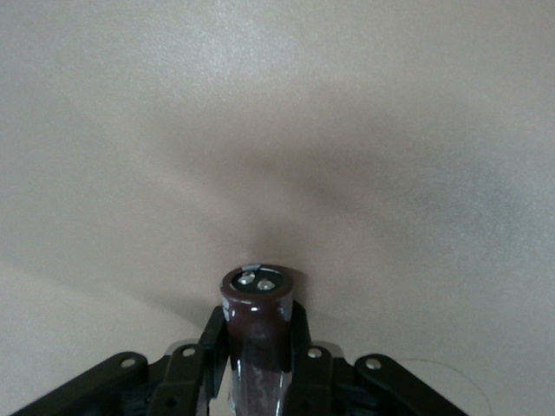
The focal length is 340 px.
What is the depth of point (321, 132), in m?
0.134
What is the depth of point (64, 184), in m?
0.148
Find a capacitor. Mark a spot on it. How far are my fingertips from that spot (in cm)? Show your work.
Where the fingertips would meet: at (259, 338), depth ≈ 16.4 cm
Capacitor: at (257, 326), depth ≈ 12.8 cm
Ahead = object depth - fingertip depth = 12.8 - 16.4 = -3.6 cm
Right of the fingertips ≈ 0.2 cm
Down from the fingertips ≈ -1.8 cm
Total distance = √(ahead² + right² + down²) = √((-3.6)² + 0.2² + (-1.8)²) = 4.0 cm
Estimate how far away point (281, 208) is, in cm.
14.4
